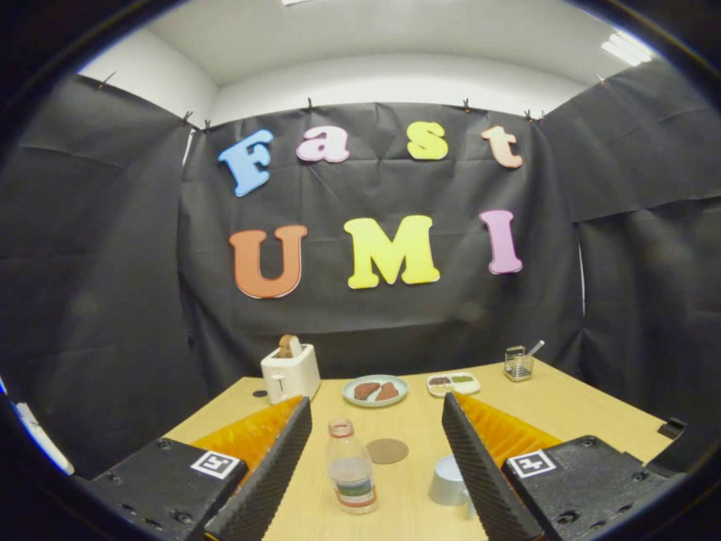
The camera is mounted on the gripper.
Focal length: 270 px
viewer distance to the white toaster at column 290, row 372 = 67.0 cm.
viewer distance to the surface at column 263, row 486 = 6.0 cm.
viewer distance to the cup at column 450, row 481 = 23.1 cm.
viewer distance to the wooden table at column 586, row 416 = 35.5 cm.
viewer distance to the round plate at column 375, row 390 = 72.9 cm.
